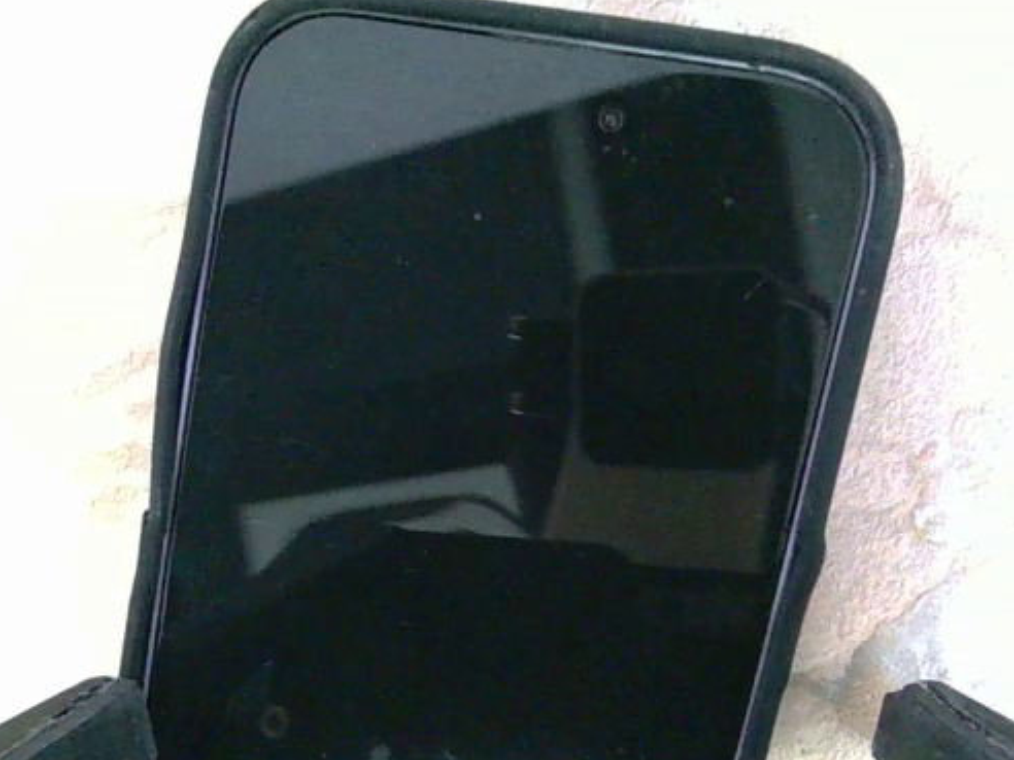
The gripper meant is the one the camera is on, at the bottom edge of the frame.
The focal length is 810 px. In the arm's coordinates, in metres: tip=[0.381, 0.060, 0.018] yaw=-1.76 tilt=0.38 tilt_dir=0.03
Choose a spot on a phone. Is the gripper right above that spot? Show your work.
Phone: at (532, 270)
Where the gripper would land: (512, 727)
Offset right in the image: about 0.002 m
Offset up in the image: about 0.052 m
Image right, in the arm's axes = (cos(yaw), sin(yaw)) = (cos(-1.76), sin(-1.76)) = (-0.188, -0.982)
Image up, in the arm's axes = (-sin(yaw), cos(yaw)) = (0.982, -0.188)
Move = offset right * image right + offset up * image up = 0.002 * (-0.188, -0.982) + 0.052 * (0.982, -0.188) = (0.051, -0.012) m
New position = tip + move = (0.381, 0.060) + (0.051, -0.012) = (0.432, 0.048) m
Length of the move = sqrt(0.051^2 + (-0.012)^2) = 0.052 m
Lined up (within 0.02 m)? 0.052 >= 0.02, so no
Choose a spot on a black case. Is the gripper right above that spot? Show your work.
Black case: at (747, 54)
Where the gripper would land: (512, 727)
Offset right in the image: about 0.025 m
Offset up in the image: about 0.074 m
Image right, in the arm's axes = (cos(yaw), sin(yaw)) = (cos(-1.76), sin(-1.76)) = (-0.188, -0.982)
Image up, in the arm's axes = (-sin(yaw), cos(yaw)) = (0.982, -0.188)
Move = offset right * image right + offset up * image up = 0.025 * (-0.188, -0.982) + 0.074 * (0.982, -0.188) = (0.068, -0.038) m
New position = tip + move = (0.381, 0.060) + (0.068, -0.038) = (0.449, 0.022) m
Length of the move = sqrt(0.068^2 + (-0.038)^2) = 0.078 m
Lined up (within 0.02 m)? 0.078 >= 0.02, so no
